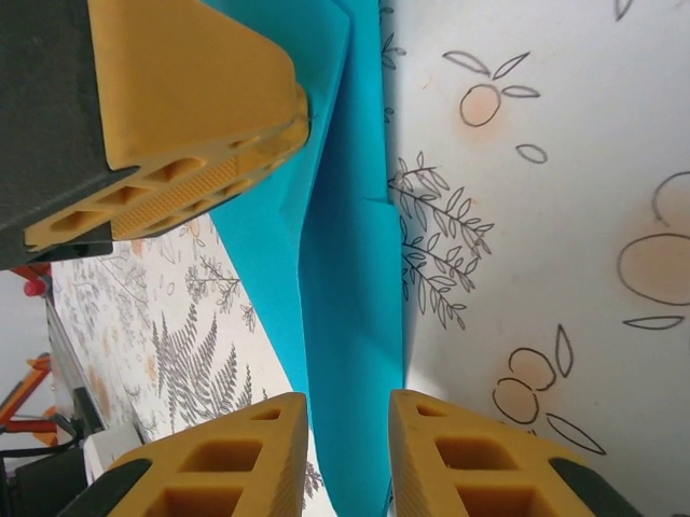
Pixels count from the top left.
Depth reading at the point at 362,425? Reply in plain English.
The distance from the camera to the point at 362,425 is 4.4 inches.

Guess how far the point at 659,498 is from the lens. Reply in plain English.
The camera depth at the point at 659,498 is 2.7 inches.

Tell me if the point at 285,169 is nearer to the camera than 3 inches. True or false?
false

